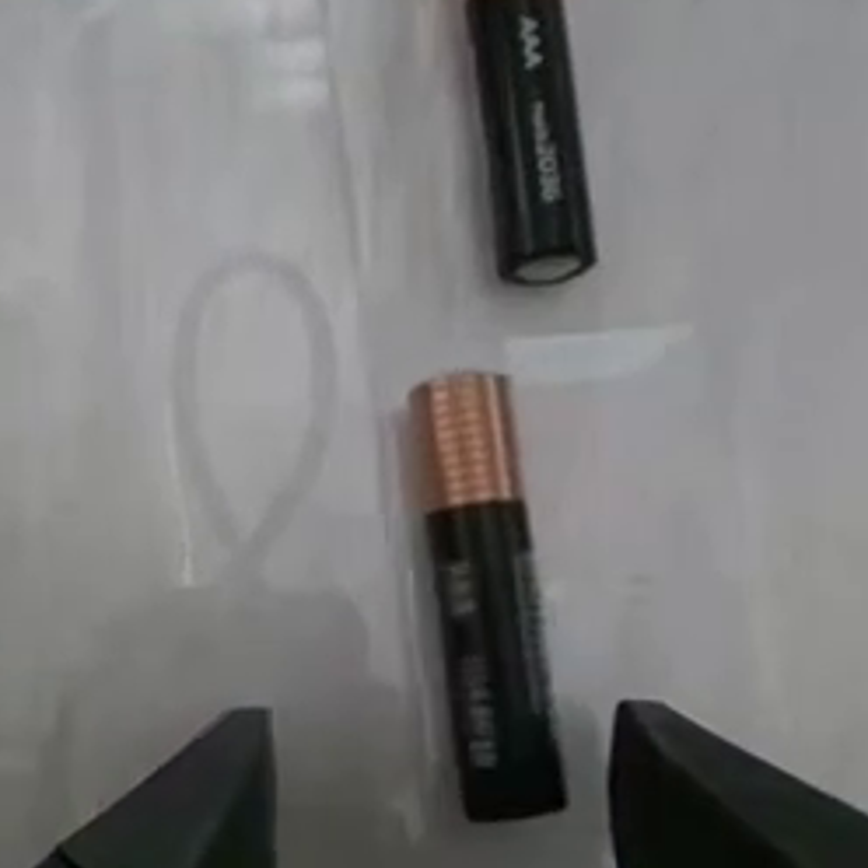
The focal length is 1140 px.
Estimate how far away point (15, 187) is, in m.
0.12
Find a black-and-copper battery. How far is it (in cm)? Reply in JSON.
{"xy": [463, 425], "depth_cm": 11.7}
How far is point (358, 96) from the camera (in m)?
0.12
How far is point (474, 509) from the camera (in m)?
0.12
